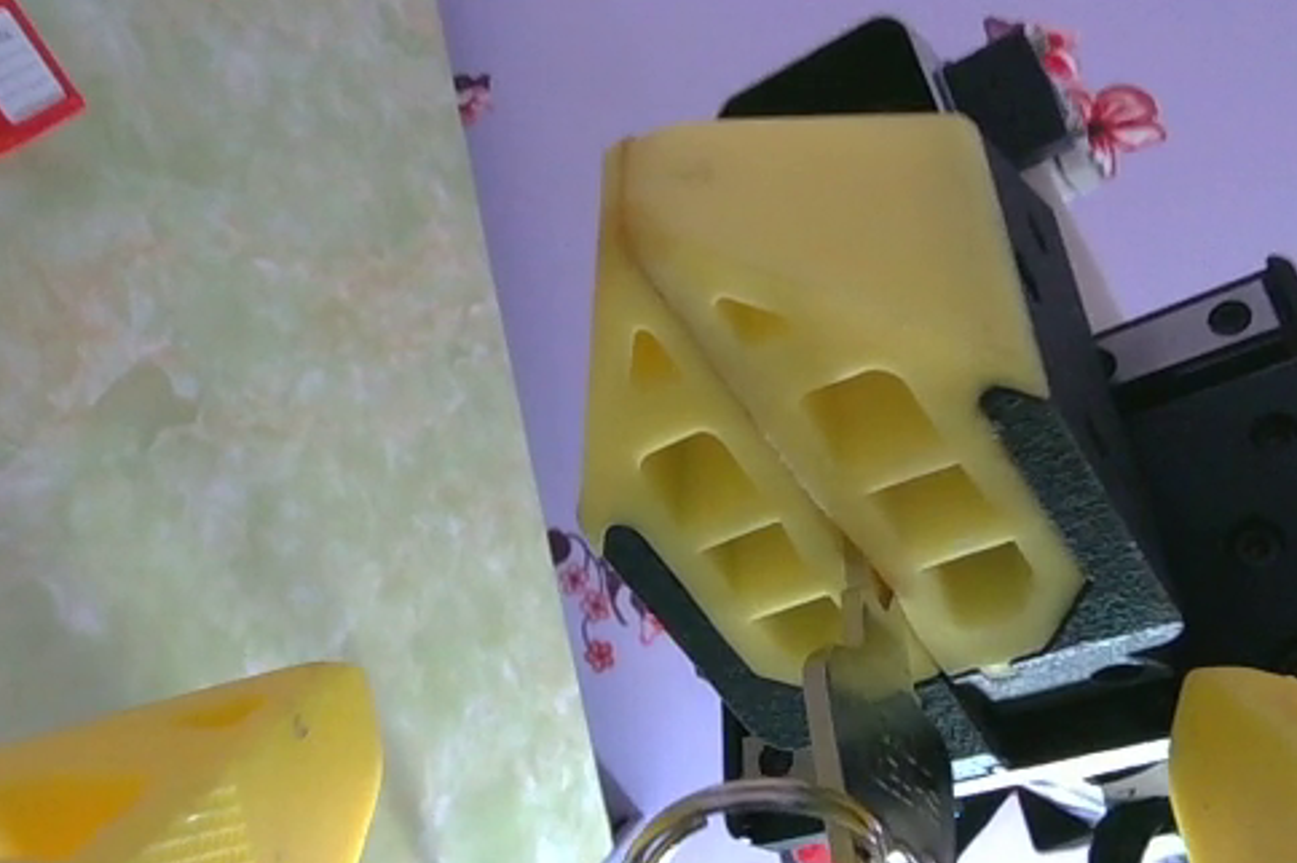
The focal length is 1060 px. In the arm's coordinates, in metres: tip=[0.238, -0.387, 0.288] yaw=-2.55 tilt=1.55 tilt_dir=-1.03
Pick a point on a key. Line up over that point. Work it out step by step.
Key: at (880, 770)
Going straight down, the gripper lands at: (773, 652)
Gap right in the picture ≈ 0.010 m
Gap up in the picture ≈ -0.007 m
Picture right, in the arm's axes = (cos(yaw), sin(yaw)) = (cos(-2.55), sin(-2.55)) = (-0.830, -0.558)
Picture up, in the arm's axes = (-sin(yaw), cos(yaw)) = (0.558, -0.830)
Move = gap right × picture right + gap up × picture up = 0.010 × (-0.830, -0.558) + (-0.007) × (0.558, -0.830) = (-0.012, 0.000) m
New position = tip + move = (0.238, -0.387) + (-0.012, 0.000) = (0.226, -0.387) m
Length of the move = √((-0.012)² + 0.000²) = 0.012 m
Lined up before the move (within 0.02 m)? 0.012 < 0.02, so yes
